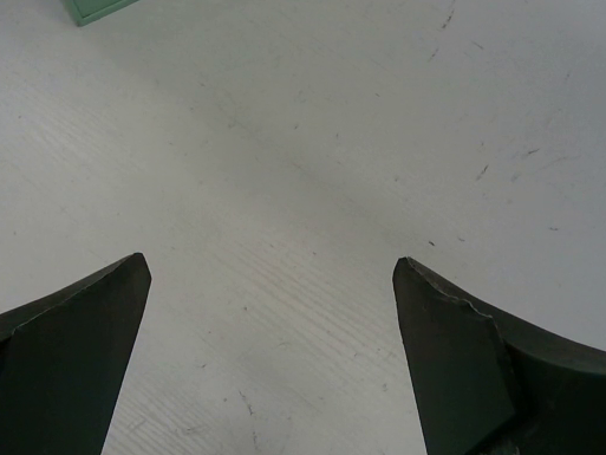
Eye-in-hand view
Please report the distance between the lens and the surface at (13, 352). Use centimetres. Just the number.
7.7
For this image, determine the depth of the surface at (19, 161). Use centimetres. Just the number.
31.4
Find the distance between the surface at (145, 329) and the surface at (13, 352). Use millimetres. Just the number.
225
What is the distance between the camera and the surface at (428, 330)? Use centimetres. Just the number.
11.9
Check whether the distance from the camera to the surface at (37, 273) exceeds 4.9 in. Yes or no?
Yes.
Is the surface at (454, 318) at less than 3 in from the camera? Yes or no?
No.
